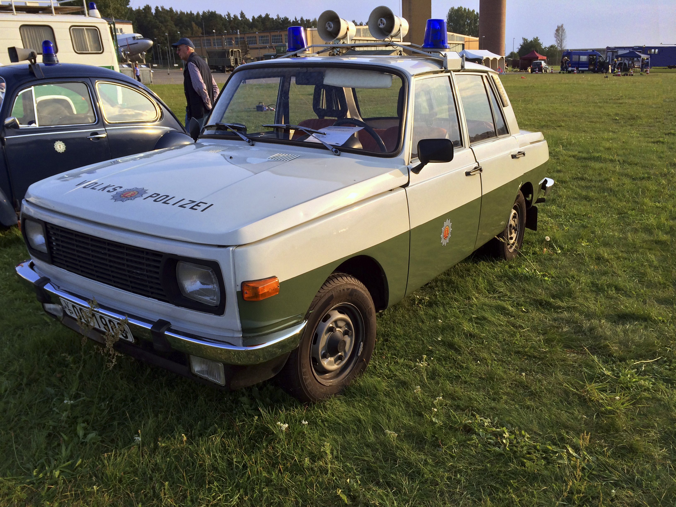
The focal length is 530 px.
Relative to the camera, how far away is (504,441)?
276 cm

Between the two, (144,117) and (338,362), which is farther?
(144,117)

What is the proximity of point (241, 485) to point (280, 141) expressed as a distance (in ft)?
7.17

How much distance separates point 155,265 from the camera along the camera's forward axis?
2.50 metres

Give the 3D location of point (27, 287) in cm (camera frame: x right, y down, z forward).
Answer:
(-193, 21, 327)

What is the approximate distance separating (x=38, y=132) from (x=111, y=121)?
33.9 inches

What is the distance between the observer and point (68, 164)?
600cm

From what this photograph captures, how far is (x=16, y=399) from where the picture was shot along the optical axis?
121 inches

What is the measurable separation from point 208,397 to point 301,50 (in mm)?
2831

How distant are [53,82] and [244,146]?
373cm

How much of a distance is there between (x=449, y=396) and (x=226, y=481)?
138 cm

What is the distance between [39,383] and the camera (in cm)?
326

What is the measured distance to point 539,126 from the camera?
49.8 feet

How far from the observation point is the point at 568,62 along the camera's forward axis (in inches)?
2500

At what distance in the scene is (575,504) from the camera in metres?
2.42

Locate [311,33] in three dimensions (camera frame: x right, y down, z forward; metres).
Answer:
(-0.46, -3.80, 9.12)

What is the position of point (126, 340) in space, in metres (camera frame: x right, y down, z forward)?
(-1.09, 0.45, 2.71)

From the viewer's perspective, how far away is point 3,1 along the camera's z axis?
573 inches

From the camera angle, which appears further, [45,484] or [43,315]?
[43,315]

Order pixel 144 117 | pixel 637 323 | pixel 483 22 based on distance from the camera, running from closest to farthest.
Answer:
1. pixel 637 323
2. pixel 144 117
3. pixel 483 22

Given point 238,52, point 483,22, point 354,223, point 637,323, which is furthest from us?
point 483,22

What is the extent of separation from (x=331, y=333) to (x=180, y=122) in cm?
576

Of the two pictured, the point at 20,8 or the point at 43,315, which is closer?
the point at 43,315
